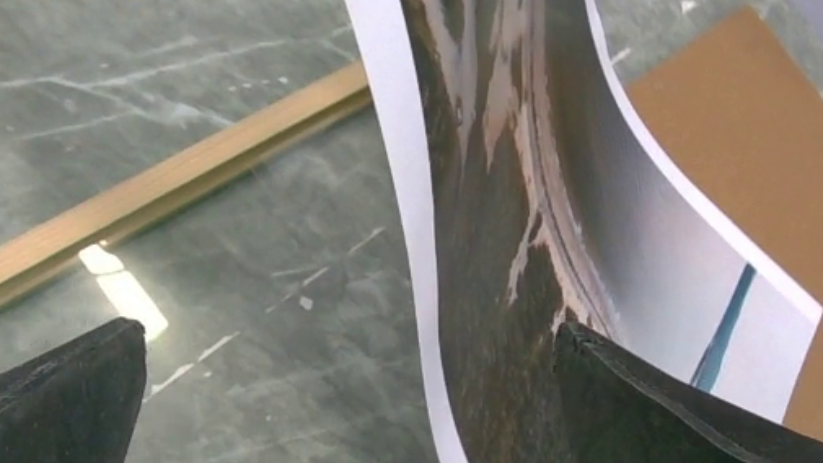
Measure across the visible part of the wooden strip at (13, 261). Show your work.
Physical span ≈ 2.6 cm
Opposite edges: (4, 244), (29, 292)
Span in pixels = √((29 − 4)² + (292 − 244)²) = 54 px
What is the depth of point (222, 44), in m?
0.396
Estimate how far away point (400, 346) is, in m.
0.376
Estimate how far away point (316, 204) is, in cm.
38.4
